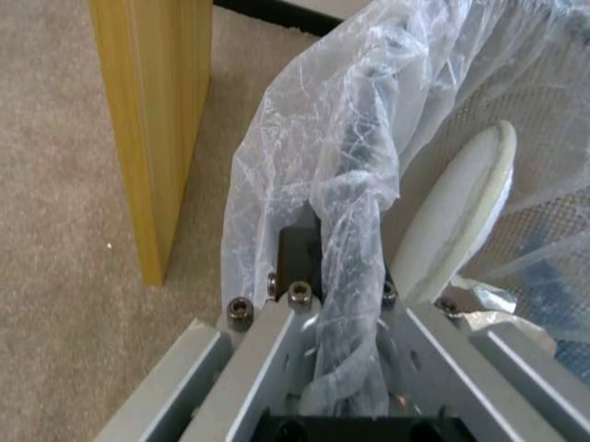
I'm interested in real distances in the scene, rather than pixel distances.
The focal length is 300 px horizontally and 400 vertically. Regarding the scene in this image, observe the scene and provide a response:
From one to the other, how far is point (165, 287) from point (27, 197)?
24.1 cm

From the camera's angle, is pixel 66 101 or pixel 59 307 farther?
pixel 66 101

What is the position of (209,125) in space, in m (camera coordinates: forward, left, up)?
(0.623, 0.175, 0.153)

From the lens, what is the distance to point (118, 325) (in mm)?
399

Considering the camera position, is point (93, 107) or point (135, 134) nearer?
point (135, 134)

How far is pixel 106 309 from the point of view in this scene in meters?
0.41

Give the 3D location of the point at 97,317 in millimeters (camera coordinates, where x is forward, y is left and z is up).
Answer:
(398, 263, -95)

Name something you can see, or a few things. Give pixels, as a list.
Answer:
- slipper (461, 208)

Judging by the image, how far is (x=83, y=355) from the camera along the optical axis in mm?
371

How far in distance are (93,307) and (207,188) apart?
0.23m

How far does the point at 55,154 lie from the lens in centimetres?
50.1

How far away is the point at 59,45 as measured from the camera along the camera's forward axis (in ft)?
2.05

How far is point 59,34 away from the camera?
0.64 m

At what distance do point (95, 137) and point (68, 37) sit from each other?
0.815ft

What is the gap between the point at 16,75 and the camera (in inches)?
22.36

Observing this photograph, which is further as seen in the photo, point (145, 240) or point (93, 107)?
point (93, 107)

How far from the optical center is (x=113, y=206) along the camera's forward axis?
1.591ft

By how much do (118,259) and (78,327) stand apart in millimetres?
87
